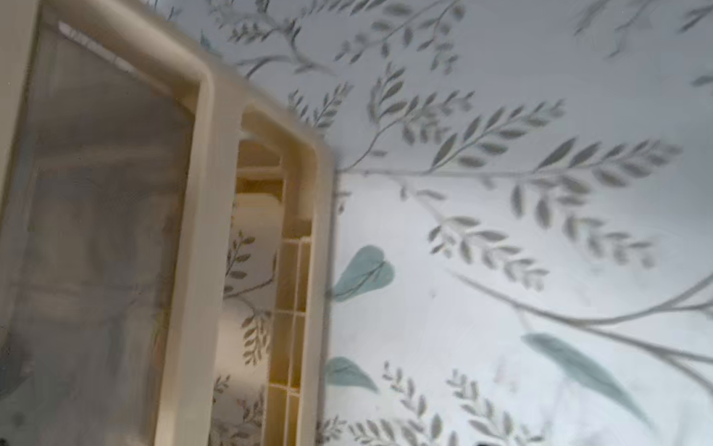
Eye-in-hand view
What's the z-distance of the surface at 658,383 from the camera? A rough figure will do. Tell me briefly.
Roughly 18 centimetres from the viewpoint.
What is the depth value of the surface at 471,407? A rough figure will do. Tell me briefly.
19 centimetres.
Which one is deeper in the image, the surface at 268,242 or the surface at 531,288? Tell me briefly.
It's the surface at 268,242.
